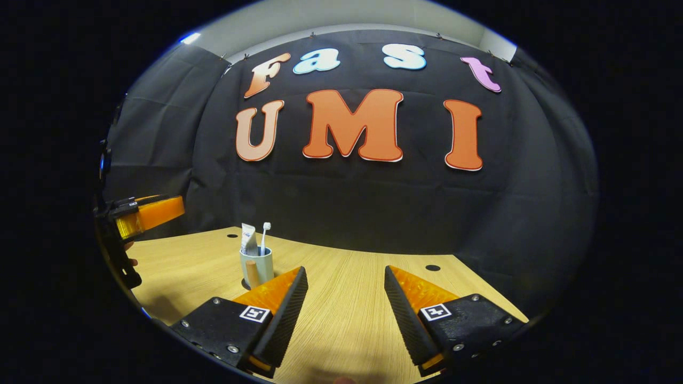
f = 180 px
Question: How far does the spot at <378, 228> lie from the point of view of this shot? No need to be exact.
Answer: 625 mm.

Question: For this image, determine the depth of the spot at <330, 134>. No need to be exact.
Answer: Somewhere near 608 mm.

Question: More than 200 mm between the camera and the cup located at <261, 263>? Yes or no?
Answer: Yes

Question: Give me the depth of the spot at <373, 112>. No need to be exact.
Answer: Looks like 545 mm.

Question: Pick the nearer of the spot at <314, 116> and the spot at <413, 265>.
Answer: Closer: the spot at <413, 265>

